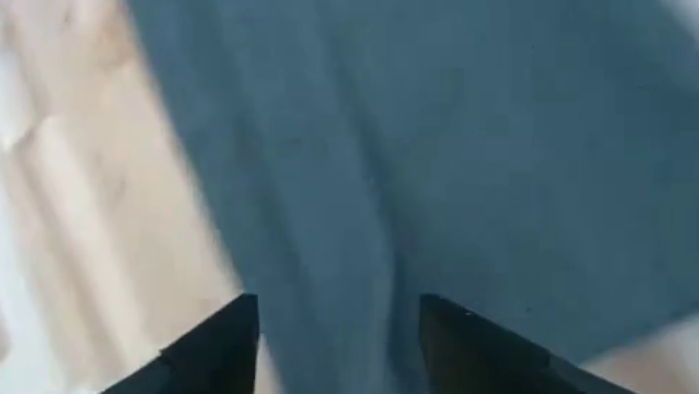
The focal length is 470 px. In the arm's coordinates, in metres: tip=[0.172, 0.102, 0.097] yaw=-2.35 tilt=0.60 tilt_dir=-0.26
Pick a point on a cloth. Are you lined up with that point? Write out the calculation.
Cloth: at (472, 139)
Spot straight below the gripper: (400, 312)
Error right in the picture ~ 0.034 m
Error up in the picture ~ 0.077 m
Picture right, in the arm's axes = (cos(yaw), sin(yaw)) = (cos(-2.35), sin(-2.35)) = (-0.703, -0.711)
Picture up, in the arm's axes = (-sin(yaw), cos(yaw)) = (0.711, -0.703)
Move = error right * picture right + error up * picture up = 0.034 * (-0.703, -0.711) + 0.077 * (0.711, -0.703) = (0.031, -0.078) m
New position = tip + move = (0.172, 0.102) + (0.031, -0.078) = (0.203, 0.024) m
Distance to move = sqrt(0.031**2 + (-0.078)**2) = 0.084 m
Lined up (within 0.02 m)? 0.084 >= 0.02, so no
